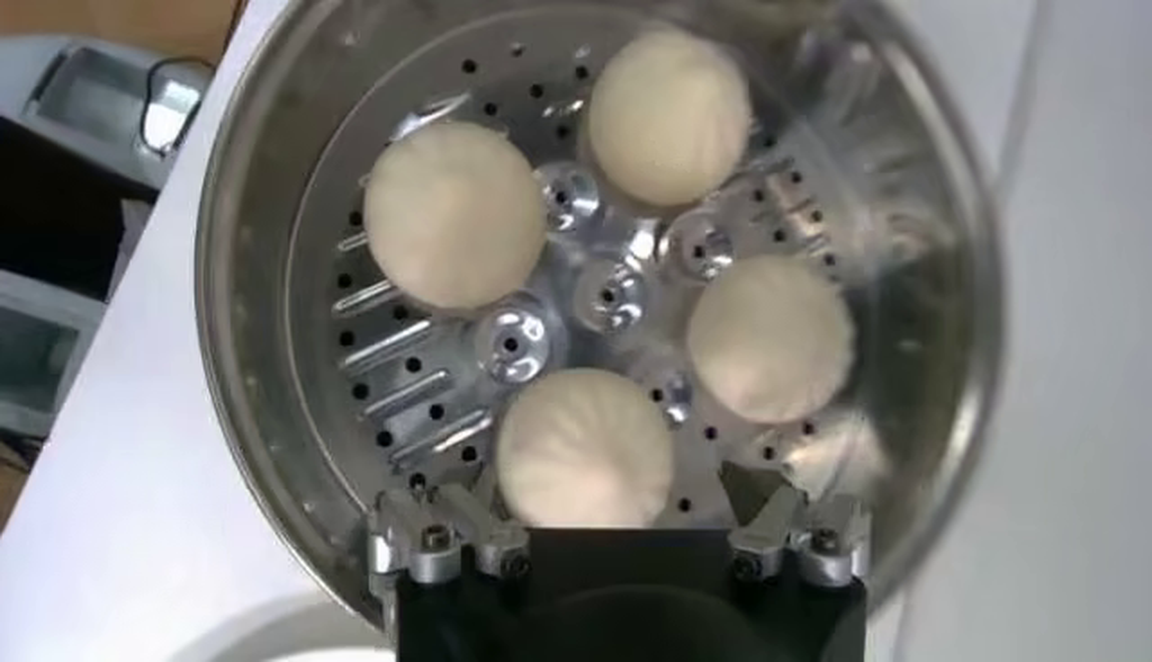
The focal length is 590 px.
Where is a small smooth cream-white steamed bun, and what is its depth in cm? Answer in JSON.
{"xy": [454, 204], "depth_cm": 21.2}
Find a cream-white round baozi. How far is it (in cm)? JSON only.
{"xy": [670, 114], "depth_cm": 24.4}
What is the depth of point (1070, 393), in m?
0.39
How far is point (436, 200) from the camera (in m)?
0.21
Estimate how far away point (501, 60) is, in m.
0.28
